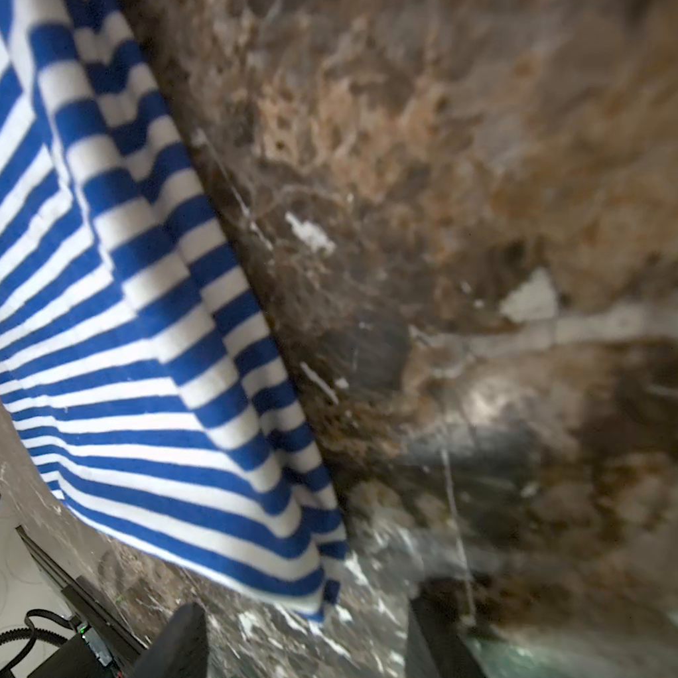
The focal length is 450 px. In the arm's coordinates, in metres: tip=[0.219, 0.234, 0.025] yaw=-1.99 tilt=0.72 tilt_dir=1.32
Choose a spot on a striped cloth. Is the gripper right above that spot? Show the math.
Striped cloth: pixel (17, 168)
Where the gripper would land: (349, 576)
Offset right in the image ≈ -0.088 m
Offset up in the image ≈ 0.076 m
Image right, in the arm's axes = (cos(yaw), sin(yaw)) = (cos(-1.99), sin(-1.99)) = (-0.407, -0.913)
Image up, in the arm's axes = (-sin(yaw), cos(yaw)) = (0.913, -0.407)
Move = offset right * image right + offset up * image up = -0.088 * (-0.407, -0.913) + 0.076 * (0.913, -0.407) = (0.105, 0.049) m
Target = tip + move = (0.219, 0.234) + (0.105, 0.049) = (0.324, 0.283) m
Length of the move = sqrt(0.105^2 + 0.049^2) = 0.116 m
Lined up (within 0.02 m)? 0.116 >= 0.02, so no
